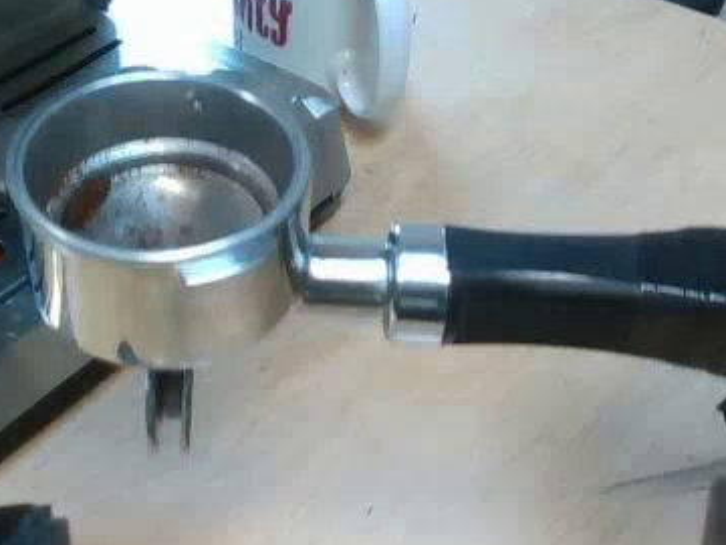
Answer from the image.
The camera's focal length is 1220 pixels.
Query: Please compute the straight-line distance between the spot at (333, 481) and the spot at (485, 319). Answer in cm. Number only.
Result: 17.1
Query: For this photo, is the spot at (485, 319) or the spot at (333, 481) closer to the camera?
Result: spot at (485, 319)
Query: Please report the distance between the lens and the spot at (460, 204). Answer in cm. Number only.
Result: 53.6
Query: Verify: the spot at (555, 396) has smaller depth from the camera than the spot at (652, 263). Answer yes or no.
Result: no
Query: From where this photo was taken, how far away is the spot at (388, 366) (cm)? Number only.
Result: 45.7
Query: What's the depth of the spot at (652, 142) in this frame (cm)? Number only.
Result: 58.2
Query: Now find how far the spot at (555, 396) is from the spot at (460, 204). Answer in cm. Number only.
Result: 11.7
